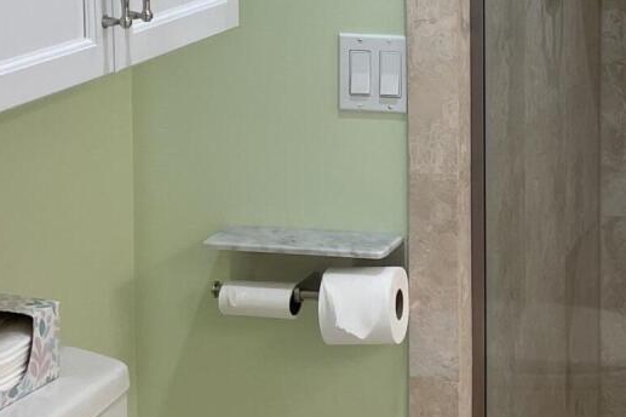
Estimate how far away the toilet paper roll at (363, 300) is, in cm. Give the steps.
Endpoints: (316, 305), (410, 305)
Actual size: about 13.4 cm
Size in the image = 410 - 316 = 94 px
Focal length: about 1820 px
Depth = focal length * actual size / size in the image = 1820 * 13.4 / 94 = 259.4 cm
